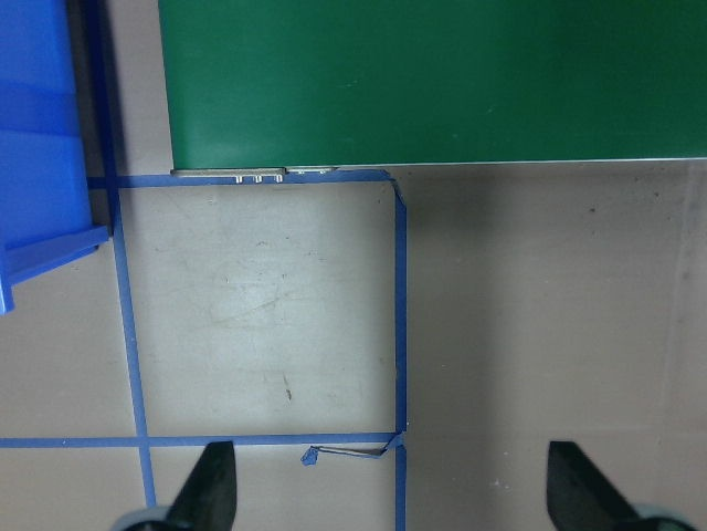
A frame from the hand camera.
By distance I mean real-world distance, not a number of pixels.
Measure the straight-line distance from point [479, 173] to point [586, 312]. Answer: 156 millimeters
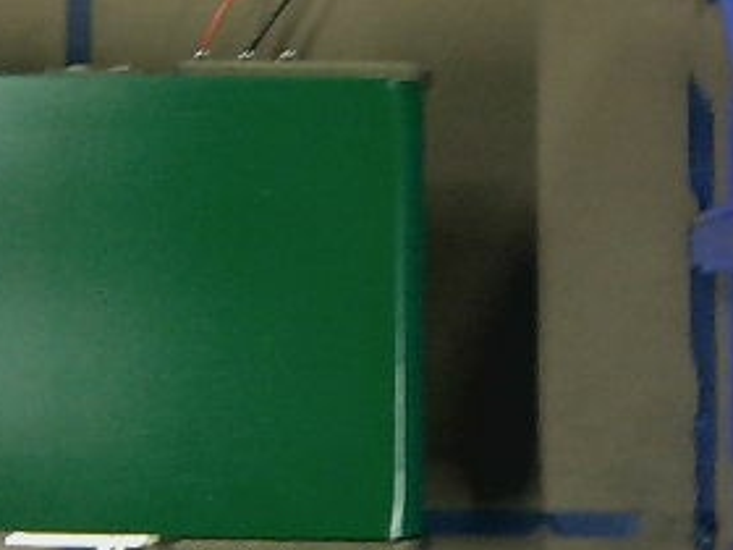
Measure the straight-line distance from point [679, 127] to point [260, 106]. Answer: 160 millimeters
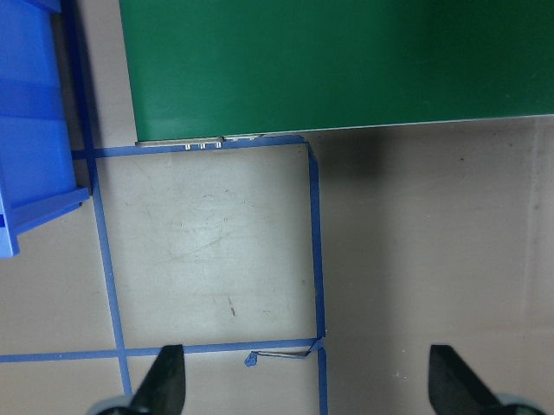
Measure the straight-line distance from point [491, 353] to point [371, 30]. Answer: 397 millimeters
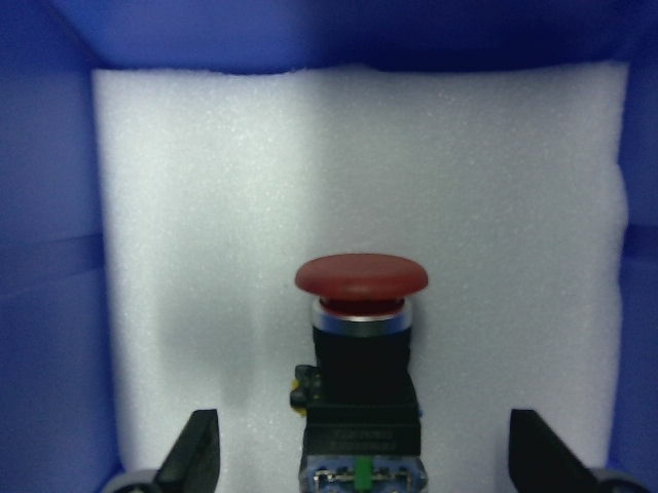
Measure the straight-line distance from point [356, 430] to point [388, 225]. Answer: 66 millimeters
